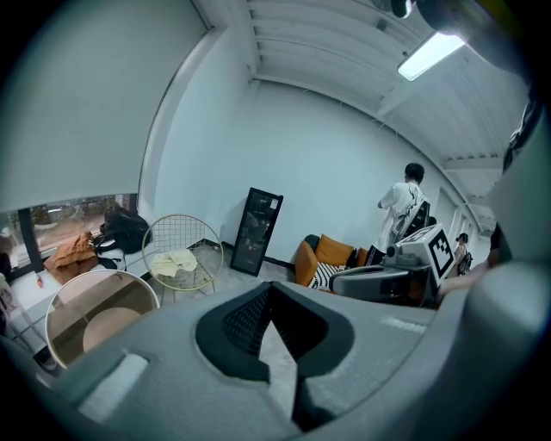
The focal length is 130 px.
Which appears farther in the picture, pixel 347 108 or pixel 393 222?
pixel 347 108

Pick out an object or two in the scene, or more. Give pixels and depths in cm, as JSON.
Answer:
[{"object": "black cabinet", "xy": [258, 231], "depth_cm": 146.9}]

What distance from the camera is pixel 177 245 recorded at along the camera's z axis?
4.185 feet

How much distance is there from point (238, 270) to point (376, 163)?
2.55 meters

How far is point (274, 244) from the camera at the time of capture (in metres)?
1.91

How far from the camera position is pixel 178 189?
3.524 ft

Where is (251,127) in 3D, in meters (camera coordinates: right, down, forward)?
(-0.297, -1.296, 1.627)

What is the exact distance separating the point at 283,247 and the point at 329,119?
203.5 cm

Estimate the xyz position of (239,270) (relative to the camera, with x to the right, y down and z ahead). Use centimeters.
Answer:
(-42.0, 67.0, 156.9)

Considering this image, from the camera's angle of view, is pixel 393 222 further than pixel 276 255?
No

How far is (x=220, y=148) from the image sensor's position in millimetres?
1558

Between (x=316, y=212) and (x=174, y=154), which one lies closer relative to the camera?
(x=174, y=154)

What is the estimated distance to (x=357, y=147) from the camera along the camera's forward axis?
159.1 centimetres

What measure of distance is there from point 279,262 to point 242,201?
3.539 feet

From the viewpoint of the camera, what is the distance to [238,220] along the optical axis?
187.3 cm

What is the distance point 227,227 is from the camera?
1.90m

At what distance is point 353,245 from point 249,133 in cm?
228.6

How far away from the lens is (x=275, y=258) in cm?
194.8
